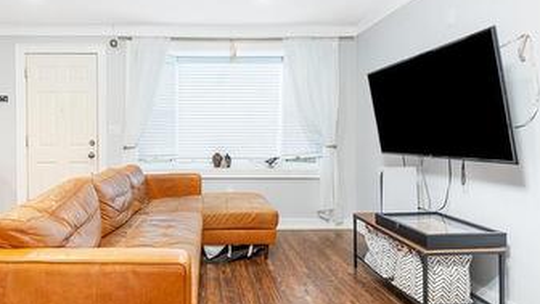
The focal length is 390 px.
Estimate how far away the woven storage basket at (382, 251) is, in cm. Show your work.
Opposite edges: (363, 228), (392, 280)
Physical size: about 43.5 cm
Size in the image = sqrt((392 - 363)^2 + (280 - 228)^2) = 60 px
Depth = focal length * physical size / size in the image = 390 * 43.5 / 60 = 282.8 cm
